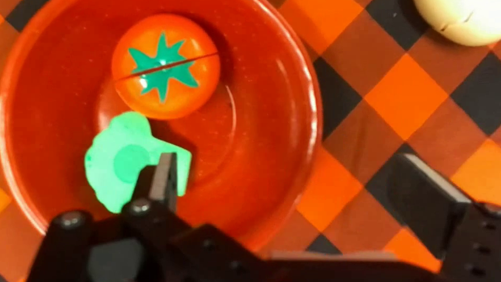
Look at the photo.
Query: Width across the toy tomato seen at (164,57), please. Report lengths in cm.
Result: About 5.7 centimeters.
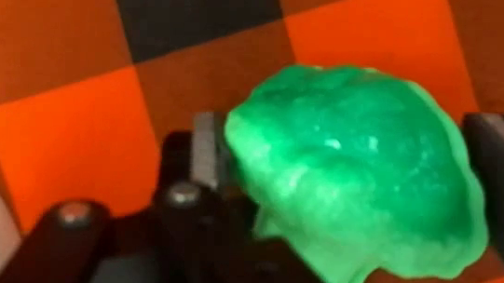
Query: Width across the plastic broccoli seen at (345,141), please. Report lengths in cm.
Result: About 4.3 centimeters.
